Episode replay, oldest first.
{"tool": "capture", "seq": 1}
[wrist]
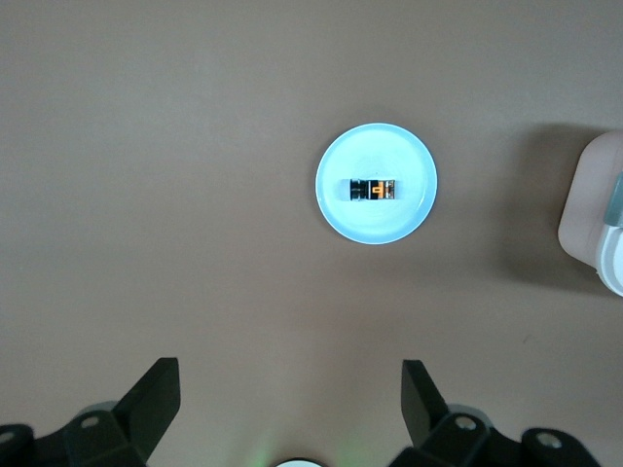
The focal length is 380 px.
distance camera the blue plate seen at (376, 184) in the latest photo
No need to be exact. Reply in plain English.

Seen from the camera, the blue plate seen at (376, 184) in the latest photo lies at a depth of 0.57 meters.

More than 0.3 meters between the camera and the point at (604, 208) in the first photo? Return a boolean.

true

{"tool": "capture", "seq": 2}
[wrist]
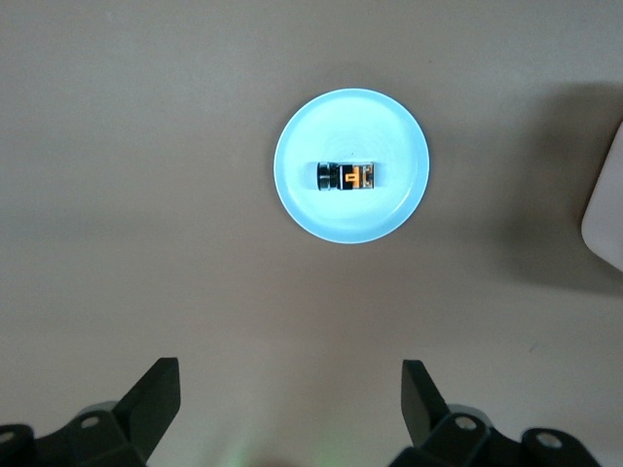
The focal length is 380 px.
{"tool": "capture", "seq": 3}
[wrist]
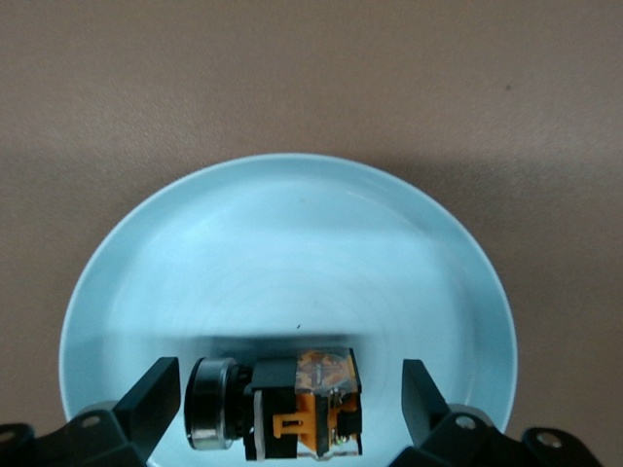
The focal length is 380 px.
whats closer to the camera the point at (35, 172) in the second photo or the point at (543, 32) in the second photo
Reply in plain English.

Of the point at (35, 172) in the second photo and the point at (543, 32) in the second photo, the one in front from the camera's view is the point at (543, 32) in the second photo.

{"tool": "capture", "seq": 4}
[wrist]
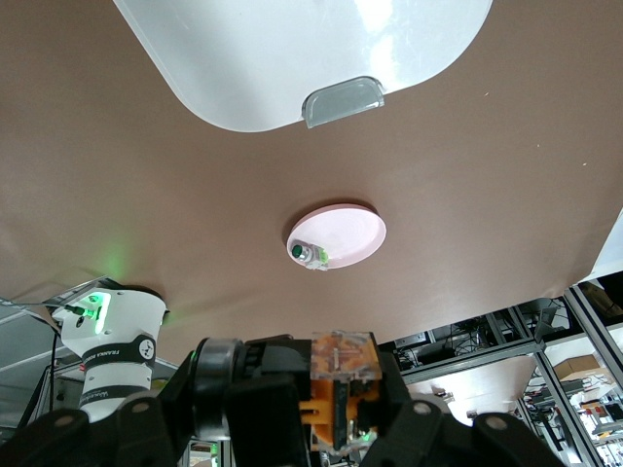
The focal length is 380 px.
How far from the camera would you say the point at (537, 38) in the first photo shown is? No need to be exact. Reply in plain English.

In camera coordinates, the point at (537, 38) in the first photo shown has a depth of 0.55 meters.

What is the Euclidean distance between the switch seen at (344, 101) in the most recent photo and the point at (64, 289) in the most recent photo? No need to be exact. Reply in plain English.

The estimated distance from the point at (64, 289) in the most recent photo to the switch seen at (344, 101) in the most recent photo is 0.67 meters.

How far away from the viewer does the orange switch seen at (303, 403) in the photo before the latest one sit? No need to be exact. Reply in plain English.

In camera coordinates, the orange switch seen at (303, 403) in the photo before the latest one has a depth of 0.14 meters.

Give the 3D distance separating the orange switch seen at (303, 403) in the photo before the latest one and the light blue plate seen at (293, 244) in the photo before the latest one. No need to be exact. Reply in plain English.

Straight-line distance, the orange switch seen at (303, 403) in the photo before the latest one to the light blue plate seen at (293, 244) in the photo before the latest one: 0.06 meters.

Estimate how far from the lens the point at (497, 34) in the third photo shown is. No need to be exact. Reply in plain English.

The estimated depth of the point at (497, 34) in the third photo shown from the camera is 0.15 meters.

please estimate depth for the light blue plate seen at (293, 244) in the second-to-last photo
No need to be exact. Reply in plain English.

Measured from the camera, the light blue plate seen at (293, 244) in the second-to-last photo is 0.16 meters away.

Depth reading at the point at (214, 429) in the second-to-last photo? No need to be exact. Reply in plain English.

The camera sees the point at (214, 429) in the second-to-last photo at a depth of 0.14 meters.

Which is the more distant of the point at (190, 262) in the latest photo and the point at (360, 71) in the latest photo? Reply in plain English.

Of the point at (190, 262) in the latest photo and the point at (360, 71) in the latest photo, the one farther from the camera is the point at (190, 262) in the latest photo.

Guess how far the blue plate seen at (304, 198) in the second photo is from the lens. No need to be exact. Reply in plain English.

The distance between the lens and the blue plate seen at (304, 198) in the second photo is 0.48 meters.

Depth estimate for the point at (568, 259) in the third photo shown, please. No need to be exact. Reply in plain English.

The point at (568, 259) in the third photo shown appears at a camera distance of 0.17 meters.

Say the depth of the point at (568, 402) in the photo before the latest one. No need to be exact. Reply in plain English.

In camera coordinates, the point at (568, 402) in the photo before the latest one has a depth of 0.18 meters.

